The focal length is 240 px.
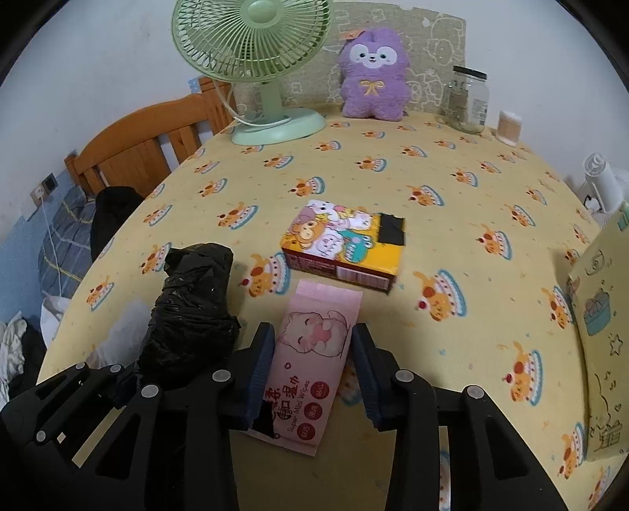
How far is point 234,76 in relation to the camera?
0.234 metres

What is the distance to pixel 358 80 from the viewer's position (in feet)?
1.135

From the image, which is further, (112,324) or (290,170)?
(290,170)

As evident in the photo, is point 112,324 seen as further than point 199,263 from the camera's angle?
Yes

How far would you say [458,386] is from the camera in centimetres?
10.2

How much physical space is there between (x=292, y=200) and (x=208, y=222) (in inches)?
3.30

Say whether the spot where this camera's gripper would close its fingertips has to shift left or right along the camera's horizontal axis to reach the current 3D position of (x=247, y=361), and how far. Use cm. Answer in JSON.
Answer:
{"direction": "left", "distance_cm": 2.6}

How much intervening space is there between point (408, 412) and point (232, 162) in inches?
13.57

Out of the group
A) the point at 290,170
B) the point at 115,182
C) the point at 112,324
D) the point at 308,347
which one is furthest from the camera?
the point at 115,182

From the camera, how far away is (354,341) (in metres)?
0.107

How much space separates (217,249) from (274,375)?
0.077 m

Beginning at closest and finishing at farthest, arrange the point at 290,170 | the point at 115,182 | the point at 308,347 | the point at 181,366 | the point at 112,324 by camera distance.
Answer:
the point at 181,366, the point at 308,347, the point at 112,324, the point at 290,170, the point at 115,182

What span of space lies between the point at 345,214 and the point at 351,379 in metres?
0.105

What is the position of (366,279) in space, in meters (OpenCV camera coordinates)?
(0.031, 0.006, 0.138)

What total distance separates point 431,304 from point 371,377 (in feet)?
0.266

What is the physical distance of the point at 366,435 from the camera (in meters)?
0.095

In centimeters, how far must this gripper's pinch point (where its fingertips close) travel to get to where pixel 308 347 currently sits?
1.3

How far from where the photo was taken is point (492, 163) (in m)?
0.263

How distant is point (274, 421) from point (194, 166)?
1.198 feet

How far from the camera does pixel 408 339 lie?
0.411 feet

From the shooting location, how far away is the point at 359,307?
0.142 m

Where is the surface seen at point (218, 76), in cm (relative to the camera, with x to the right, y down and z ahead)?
(-12.4, -25.4, 22.6)

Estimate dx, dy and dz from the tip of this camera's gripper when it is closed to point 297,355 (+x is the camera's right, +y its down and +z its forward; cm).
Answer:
(-0.9, 0.6, -1.5)

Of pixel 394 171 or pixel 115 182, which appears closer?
pixel 394 171

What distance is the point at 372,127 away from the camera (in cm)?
35.8

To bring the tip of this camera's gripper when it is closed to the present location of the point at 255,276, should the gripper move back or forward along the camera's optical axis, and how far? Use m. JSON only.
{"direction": "forward", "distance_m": 0.038}

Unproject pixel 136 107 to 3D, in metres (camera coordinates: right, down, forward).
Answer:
(-0.549, -0.503, 0.474)
